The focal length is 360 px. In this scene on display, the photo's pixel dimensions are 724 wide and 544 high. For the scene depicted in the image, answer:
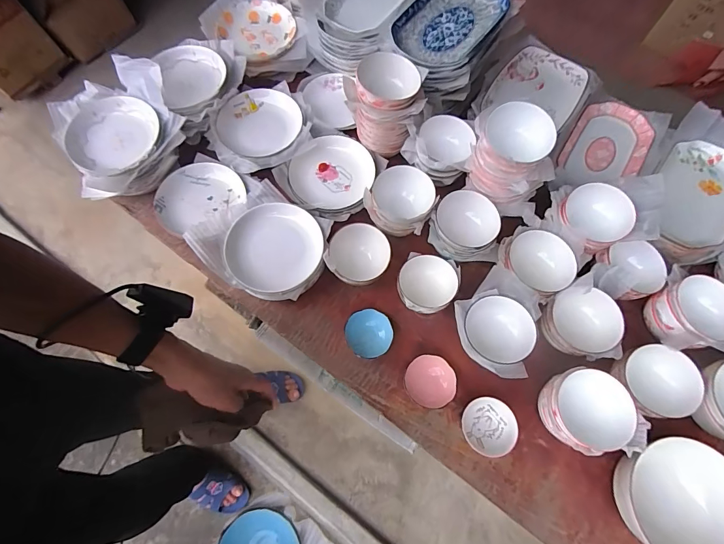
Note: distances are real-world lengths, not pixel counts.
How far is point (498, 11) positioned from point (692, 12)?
1.334m

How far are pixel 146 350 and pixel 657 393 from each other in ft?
2.660

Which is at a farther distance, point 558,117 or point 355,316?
point 558,117

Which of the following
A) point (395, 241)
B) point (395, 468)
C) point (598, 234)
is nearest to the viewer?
point (598, 234)

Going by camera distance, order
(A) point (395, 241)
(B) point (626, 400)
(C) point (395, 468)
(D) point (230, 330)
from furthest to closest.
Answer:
(D) point (230, 330)
(C) point (395, 468)
(A) point (395, 241)
(B) point (626, 400)

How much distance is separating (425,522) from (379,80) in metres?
1.171

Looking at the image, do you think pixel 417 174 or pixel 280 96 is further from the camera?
pixel 280 96

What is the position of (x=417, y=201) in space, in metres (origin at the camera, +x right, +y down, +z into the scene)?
(0.121, -0.154, 0.788)

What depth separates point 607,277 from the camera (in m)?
0.687

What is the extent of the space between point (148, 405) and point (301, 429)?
28.68 inches

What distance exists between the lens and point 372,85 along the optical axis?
80.1 centimetres

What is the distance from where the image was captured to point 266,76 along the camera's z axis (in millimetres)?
975

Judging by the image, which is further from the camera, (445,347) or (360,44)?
(360,44)

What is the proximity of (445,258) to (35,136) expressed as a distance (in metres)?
1.945

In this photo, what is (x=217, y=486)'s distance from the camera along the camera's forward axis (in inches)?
40.97

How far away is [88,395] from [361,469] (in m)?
0.827

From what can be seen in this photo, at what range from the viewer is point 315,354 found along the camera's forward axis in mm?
741

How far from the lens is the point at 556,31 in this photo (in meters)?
1.915

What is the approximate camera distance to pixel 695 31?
1550mm

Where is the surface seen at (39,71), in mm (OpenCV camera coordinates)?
(-1347, -836, 1513)

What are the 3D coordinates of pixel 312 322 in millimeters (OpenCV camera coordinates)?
(-104, 105, 765)

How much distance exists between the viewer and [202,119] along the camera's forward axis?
856 mm

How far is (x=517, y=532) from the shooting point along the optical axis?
1.026m
